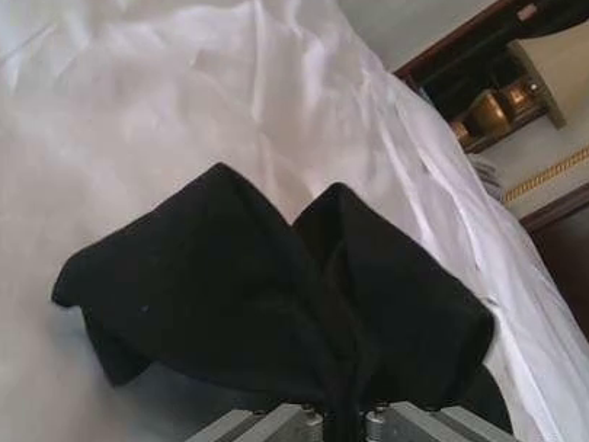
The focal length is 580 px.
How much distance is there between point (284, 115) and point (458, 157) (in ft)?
3.141

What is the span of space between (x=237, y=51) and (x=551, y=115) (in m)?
2.389

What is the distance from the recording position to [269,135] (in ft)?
1.446

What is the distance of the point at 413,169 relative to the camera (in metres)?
0.996

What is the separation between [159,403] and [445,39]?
368.6cm

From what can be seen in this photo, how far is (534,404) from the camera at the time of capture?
775mm

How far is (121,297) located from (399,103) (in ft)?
4.582

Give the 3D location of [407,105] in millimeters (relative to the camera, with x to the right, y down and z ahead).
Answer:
(294, -297, 1509)

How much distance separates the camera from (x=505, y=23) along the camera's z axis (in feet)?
11.364

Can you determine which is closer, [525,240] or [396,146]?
[396,146]

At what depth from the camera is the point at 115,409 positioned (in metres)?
0.179

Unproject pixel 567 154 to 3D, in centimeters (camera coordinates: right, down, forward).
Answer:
(116.6, -28.1, 245.2)

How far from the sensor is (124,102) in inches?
11.46

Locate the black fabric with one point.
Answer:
(230, 288)

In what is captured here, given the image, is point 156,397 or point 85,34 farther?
point 85,34

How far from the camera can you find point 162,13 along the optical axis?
0.410 metres

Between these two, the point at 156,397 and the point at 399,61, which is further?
the point at 399,61

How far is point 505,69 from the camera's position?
11.731 feet
